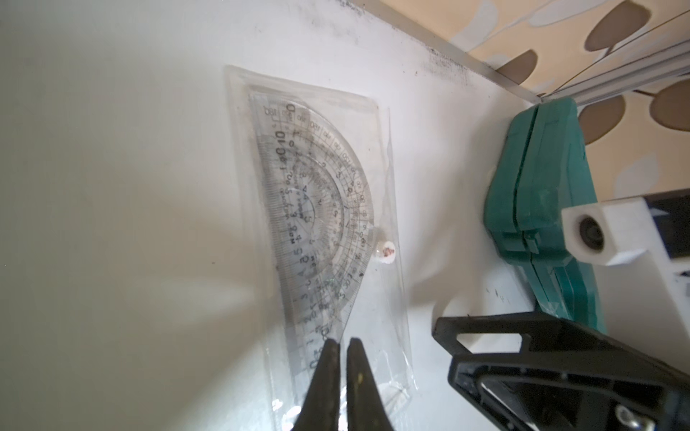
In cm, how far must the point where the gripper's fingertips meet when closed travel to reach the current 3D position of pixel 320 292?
3.1

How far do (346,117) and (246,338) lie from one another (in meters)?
0.12

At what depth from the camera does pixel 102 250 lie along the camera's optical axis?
74 millimetres

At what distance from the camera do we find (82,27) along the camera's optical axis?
0.250 ft

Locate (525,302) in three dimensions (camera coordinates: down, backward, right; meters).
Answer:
(0.097, -0.283, 0.215)

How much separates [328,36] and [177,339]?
15.4 centimetres

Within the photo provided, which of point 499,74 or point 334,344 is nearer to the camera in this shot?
point 334,344

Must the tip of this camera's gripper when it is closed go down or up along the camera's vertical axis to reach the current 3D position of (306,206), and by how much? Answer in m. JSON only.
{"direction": "up", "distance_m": 0.054}

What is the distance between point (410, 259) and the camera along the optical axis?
0.16 metres

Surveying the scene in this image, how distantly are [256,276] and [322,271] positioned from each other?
3.3 centimetres

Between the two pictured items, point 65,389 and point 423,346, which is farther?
point 423,346

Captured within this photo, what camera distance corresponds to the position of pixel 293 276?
11.2 cm

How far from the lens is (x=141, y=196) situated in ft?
0.27

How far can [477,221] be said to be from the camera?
0.23 meters

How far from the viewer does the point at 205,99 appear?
0.313 ft

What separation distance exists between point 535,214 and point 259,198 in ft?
0.71

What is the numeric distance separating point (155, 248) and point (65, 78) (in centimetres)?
5.4

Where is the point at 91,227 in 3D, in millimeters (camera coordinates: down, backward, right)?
(3, -73, -77)

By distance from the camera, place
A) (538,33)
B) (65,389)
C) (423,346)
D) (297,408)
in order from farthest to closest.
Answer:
(538,33) > (423,346) > (297,408) > (65,389)

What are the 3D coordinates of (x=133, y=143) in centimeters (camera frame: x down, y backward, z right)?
(-2.3, -8.1, -7.1)

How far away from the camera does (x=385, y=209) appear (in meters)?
0.15

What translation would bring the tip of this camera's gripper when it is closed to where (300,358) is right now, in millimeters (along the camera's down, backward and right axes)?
(12, -16, -20)

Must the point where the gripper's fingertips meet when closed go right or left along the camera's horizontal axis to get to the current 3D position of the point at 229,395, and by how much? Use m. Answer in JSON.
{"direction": "left", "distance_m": 0.044}

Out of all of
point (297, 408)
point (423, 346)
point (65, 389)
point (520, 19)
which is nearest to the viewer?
point (65, 389)

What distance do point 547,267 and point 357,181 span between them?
0.689ft

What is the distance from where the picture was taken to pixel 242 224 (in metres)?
0.10

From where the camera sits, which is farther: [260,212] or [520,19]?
[520,19]
